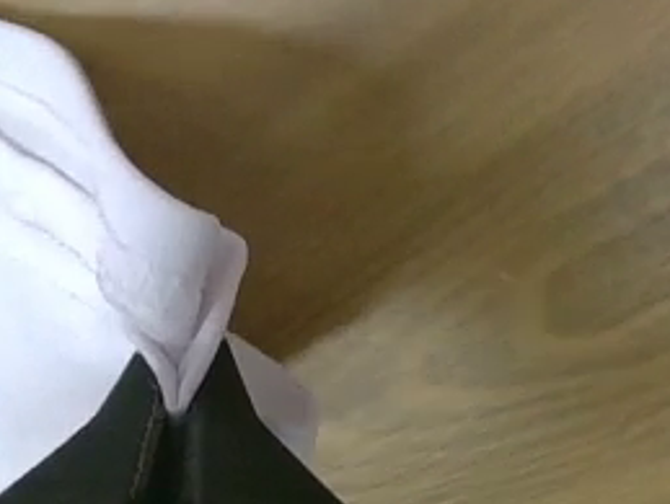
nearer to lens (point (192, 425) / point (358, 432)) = Point (192, 425)
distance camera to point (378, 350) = 18.3 centimeters
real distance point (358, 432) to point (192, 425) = 8.6 centimeters
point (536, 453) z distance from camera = 18.3 centimeters
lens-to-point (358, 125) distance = 17.0 centimeters
